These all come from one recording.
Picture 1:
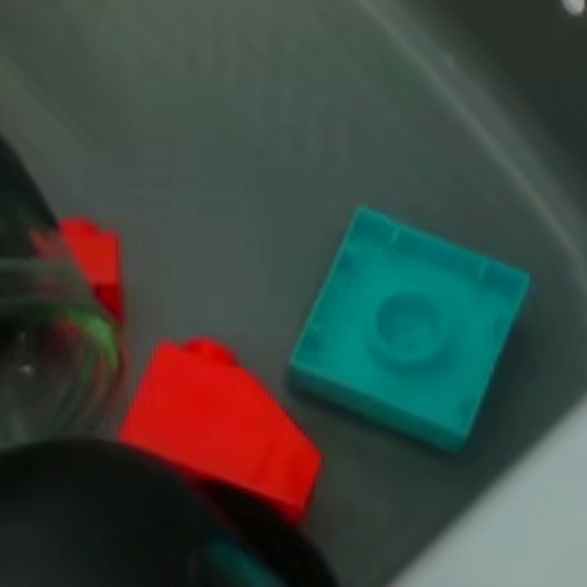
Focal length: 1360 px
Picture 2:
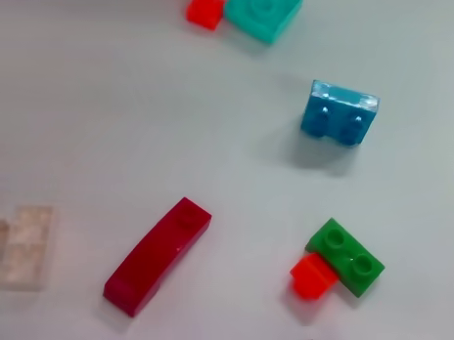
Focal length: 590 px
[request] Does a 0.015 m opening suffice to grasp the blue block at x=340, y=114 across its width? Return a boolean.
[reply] False
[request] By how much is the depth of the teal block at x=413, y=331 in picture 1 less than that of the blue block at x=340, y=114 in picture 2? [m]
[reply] 0.042 m
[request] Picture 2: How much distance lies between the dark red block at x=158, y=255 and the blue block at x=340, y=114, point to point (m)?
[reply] About 0.100 m
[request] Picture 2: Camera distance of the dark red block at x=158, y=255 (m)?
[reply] About 0.239 m
